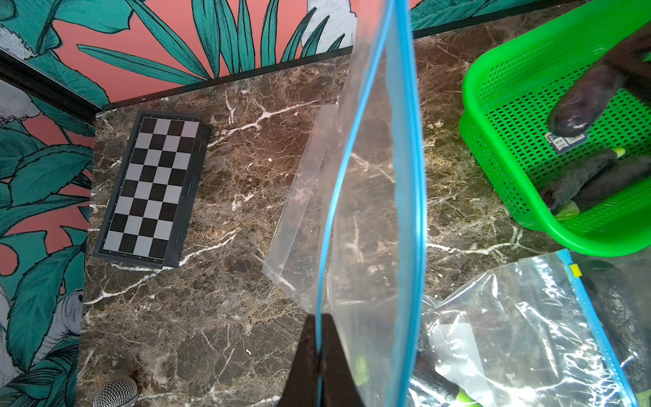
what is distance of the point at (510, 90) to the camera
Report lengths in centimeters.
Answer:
It's roughly 36.2cm from the lens.
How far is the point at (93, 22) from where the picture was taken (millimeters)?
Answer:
Roughly 356mm.
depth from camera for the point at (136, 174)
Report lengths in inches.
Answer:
Maybe 15.4in.
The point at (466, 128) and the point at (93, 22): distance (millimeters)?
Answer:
Just about 604mm.
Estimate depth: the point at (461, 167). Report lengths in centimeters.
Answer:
37.0cm.
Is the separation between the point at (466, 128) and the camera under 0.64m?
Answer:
Yes.
